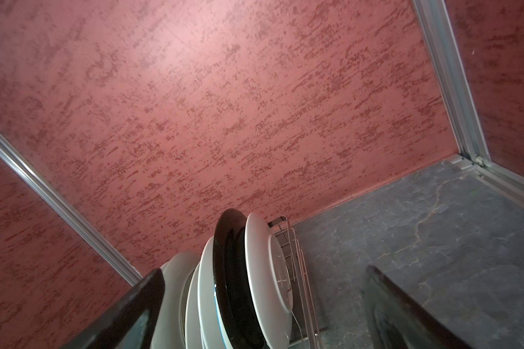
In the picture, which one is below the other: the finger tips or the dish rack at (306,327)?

In the picture, the dish rack at (306,327) is below the finger tips.

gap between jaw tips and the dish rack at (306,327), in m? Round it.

Something like 0.34 meters.

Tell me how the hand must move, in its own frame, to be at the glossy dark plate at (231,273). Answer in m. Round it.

Shift 0.04 meters left, 0.17 meters down and 0.13 meters forward.

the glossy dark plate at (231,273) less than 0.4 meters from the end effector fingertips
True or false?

true

